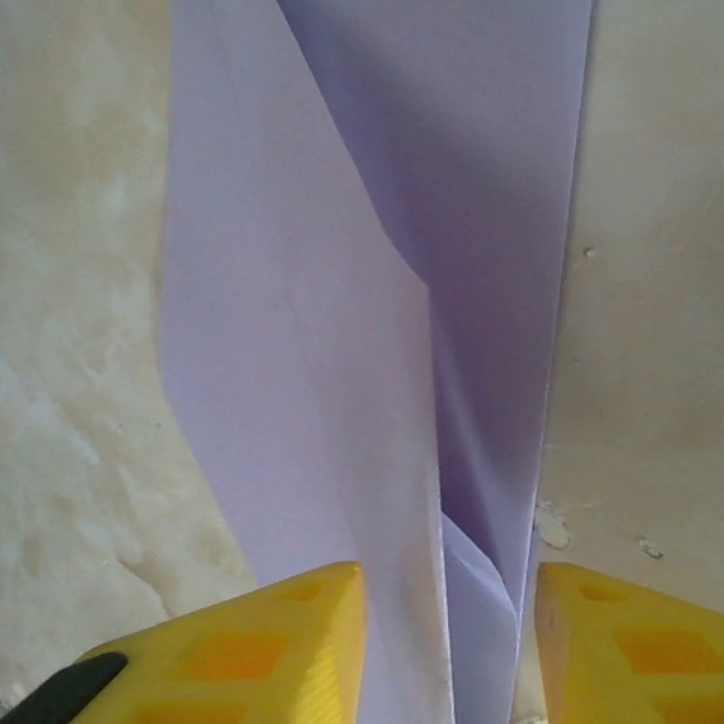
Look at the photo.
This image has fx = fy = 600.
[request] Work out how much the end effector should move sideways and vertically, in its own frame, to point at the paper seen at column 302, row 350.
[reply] Left 3.1 centimeters; up 2.2 centimeters
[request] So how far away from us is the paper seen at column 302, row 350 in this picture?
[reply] About 12.3 centimeters
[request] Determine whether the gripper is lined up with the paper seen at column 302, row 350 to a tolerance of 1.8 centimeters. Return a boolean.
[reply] False
